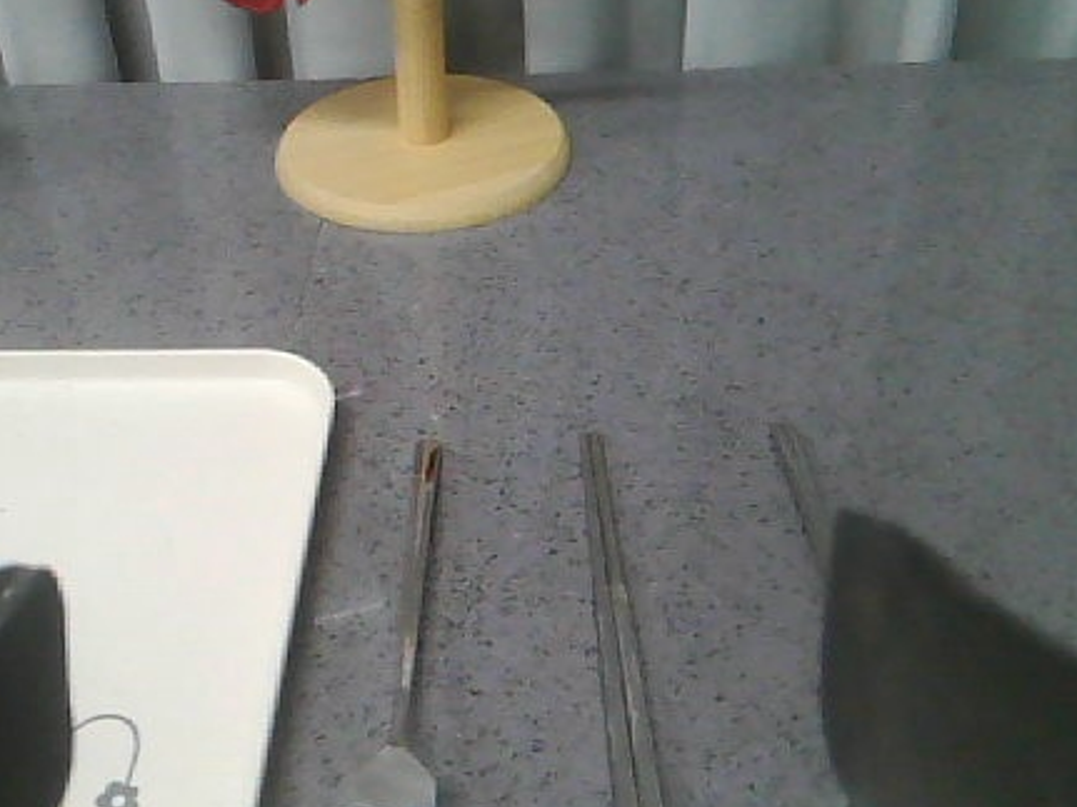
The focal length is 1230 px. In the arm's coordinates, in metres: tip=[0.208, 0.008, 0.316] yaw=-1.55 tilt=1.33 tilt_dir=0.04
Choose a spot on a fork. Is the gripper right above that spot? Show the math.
Fork: pixel (391, 798)
Spot straight below the gripper: below the picture
Gap right in the picture ≈ -0.034 m
Gap up in the picture ≈ 0.120 m
Picture right, in the arm's axes = (cos(yaw), sin(yaw)) = (cos(-1.55), sin(-1.55)) = (0.021, -1.000)
Picture up, in the arm's axes = (-sin(yaw), cos(yaw)) = (1.000, 0.021)
Move = gap right × picture right + gap up × picture up = -0.034 × (0.021, -1.000) + 0.120 × (1.000, 0.021) = (0.119, 0.037) m
New position = tip + move = (0.208, 0.008) + (0.119, 0.037) = (0.327, 0.045) m
Length of the move = √(0.119² + 0.037²) = 0.125 m
Lined up (within 0.02 m)? 0.125 ≥ 0.02, so no
